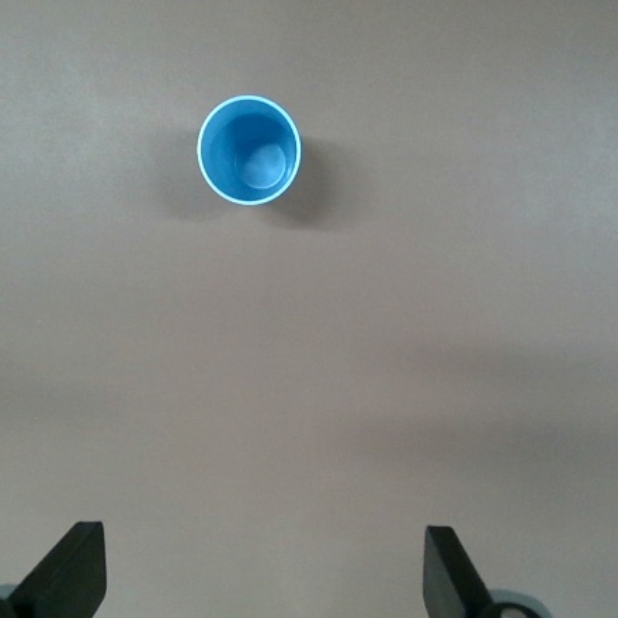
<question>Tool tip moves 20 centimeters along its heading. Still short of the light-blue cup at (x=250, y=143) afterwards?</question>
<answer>Yes</answer>
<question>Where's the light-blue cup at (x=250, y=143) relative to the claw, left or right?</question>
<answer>Left</answer>
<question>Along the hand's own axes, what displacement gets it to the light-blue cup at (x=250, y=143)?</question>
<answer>Left: 3.6 centimeters / up: 19.9 centimeters / forward: 36.2 centimeters</answer>
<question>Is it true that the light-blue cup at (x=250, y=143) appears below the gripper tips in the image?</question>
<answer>No</answer>
